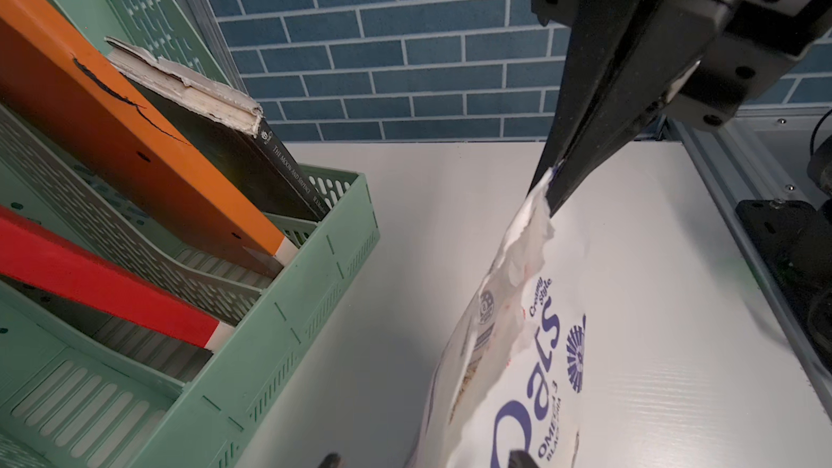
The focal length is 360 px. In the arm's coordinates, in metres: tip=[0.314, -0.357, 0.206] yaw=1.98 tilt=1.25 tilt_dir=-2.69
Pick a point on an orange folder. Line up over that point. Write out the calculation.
Orange folder: pixel (11, 12)
Where the gripper would land: (426, 457)
Gap right in the picture ~ -0.155 m
Gap up in the picture ~ 0.134 m
Picture right, in the arm's axes = (cos(yaw), sin(yaw)) = (cos(1.98), sin(1.98)) = (-0.398, 0.917)
Picture up, in the arm's axes = (-sin(yaw), cos(yaw)) = (-0.917, -0.398)
Move = gap right * picture right + gap up * picture up = -0.155 * (-0.398, 0.917) + 0.134 * (-0.917, -0.398) = (-0.061, -0.195) m
Goal = tip + move = (0.314, -0.357) + (-0.061, -0.195) = (0.253, -0.552) m
Length of the move = sqrt((-0.061)**2 + (-0.195)**2) = 0.204 m
Lined up to begin with (within 0.02 m)? 0.204 >= 0.02, so no
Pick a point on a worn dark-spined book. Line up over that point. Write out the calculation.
Worn dark-spined book: pixel (216, 116)
Where the gripper would land: (426, 457)
Gap right in the picture ~ -0.141 m
Gap up in the picture ~ 0.202 m
Picture right, in the arm's axes = (cos(yaw), sin(yaw)) = (cos(1.98), sin(1.98)) = (-0.398, 0.917)
Picture up, in the arm's axes = (-sin(yaw), cos(yaw)) = (-0.917, -0.398)
Move = gap right * picture right + gap up * picture up = -0.141 * (-0.398, 0.917) + 0.202 * (-0.917, -0.398) = (-0.129, -0.210) m
Goal = tip + move = (0.314, -0.357) + (-0.129, -0.210) = (0.185, -0.567) m
Length of the move = sqrt((-0.129)**2 + (-0.210)**2) = 0.246 m
Lined up to begin with (within 0.02 m)? 0.246 >= 0.02, so no
